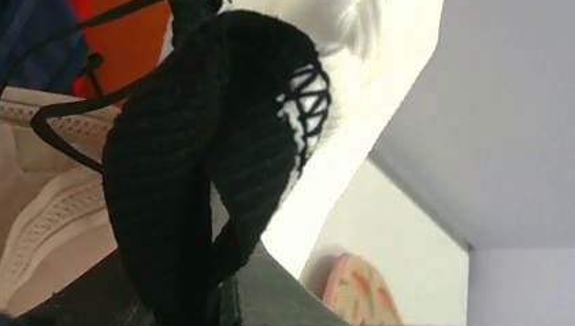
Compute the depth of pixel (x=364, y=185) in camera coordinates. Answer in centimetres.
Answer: 74.1 cm
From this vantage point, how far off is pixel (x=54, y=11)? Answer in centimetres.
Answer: 32.2 cm
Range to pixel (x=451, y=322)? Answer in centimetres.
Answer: 91.1 cm
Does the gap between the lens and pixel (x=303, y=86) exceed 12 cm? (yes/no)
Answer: No
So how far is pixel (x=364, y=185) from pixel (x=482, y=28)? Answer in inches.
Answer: 10.3 in
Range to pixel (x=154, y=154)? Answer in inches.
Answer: 2.7 in
